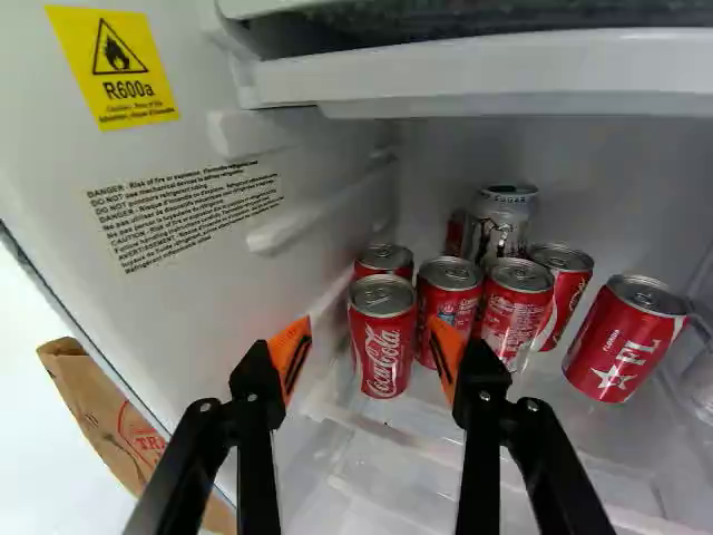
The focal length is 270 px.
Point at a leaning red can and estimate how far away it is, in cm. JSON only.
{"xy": [621, 343], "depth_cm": 20.2}
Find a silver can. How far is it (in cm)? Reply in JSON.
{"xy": [505, 229], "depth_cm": 25.4}
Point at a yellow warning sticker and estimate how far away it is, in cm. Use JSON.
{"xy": [115, 67], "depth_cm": 8.3}
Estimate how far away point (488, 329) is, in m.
0.243
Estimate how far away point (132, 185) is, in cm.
9.5
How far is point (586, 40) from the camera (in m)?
0.076
